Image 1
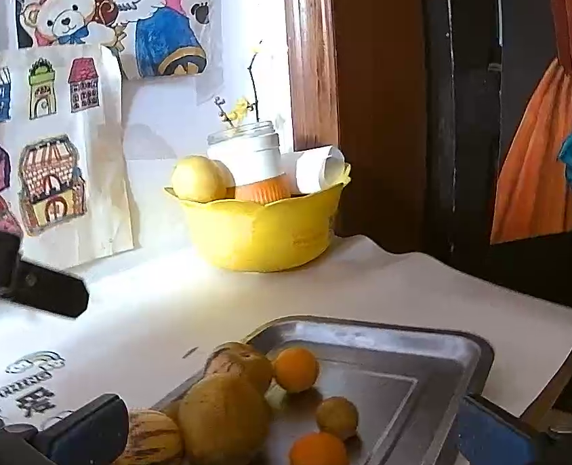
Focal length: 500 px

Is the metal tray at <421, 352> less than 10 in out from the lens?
Nope.
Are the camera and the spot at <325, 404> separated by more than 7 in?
Yep.
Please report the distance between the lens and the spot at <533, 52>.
That's 30.6 in.
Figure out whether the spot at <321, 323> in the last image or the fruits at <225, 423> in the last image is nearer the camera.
I'd say the fruits at <225, 423> in the last image.
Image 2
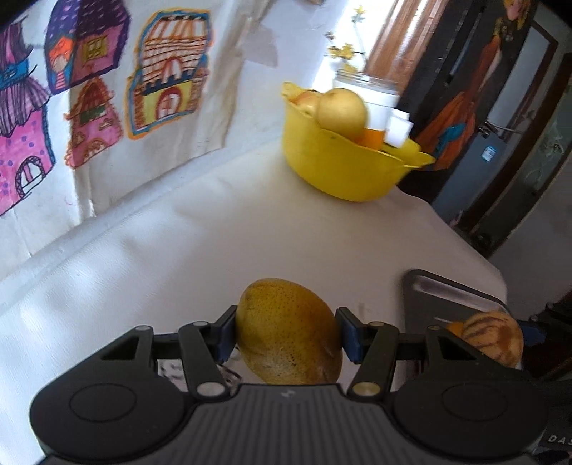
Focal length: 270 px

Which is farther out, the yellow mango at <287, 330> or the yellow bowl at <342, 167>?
I'd go with the yellow bowl.
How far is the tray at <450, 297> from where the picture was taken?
Looks like 10.7 in.
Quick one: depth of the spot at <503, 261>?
Estimated at 43.7 in.
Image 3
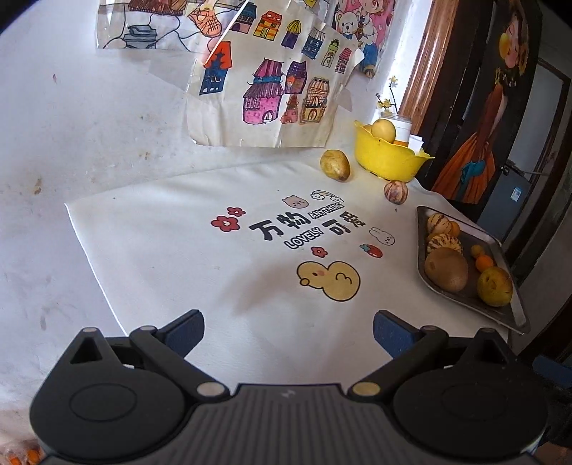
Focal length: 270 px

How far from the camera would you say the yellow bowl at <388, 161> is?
21.3 in.
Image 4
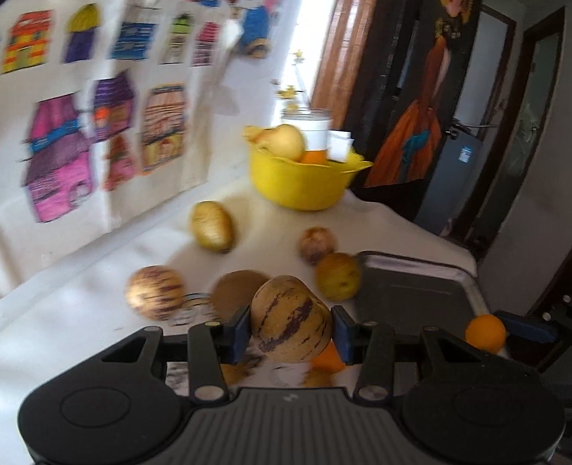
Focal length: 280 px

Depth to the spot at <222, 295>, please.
Maybe 9.0 in.
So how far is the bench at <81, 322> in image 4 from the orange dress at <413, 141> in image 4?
Approximately 43.2 in.
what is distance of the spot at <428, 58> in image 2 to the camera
About 16.4 in.
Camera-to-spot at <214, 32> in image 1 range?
About 25.1 in.
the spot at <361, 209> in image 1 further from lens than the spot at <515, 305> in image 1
Yep.
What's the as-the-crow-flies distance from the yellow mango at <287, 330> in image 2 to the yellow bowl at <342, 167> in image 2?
8.6 in
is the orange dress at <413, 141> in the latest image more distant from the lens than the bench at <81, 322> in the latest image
Yep.
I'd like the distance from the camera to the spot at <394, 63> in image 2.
Maybe 12.4 in.
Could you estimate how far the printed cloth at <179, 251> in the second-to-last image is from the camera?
It's roughly 8.9 in from the lens.
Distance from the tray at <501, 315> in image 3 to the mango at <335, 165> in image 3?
About 14.7 in.
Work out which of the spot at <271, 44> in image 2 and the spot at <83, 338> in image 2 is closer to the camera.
The spot at <83, 338> in image 2, by the look of it.
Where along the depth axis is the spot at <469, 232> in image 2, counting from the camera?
That's 76.3 in.
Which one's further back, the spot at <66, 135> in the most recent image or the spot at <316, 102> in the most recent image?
The spot at <316, 102> in the most recent image is the farther one.
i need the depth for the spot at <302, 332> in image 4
It's about 4.9 in away.
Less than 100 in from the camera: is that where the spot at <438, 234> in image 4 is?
Yep.
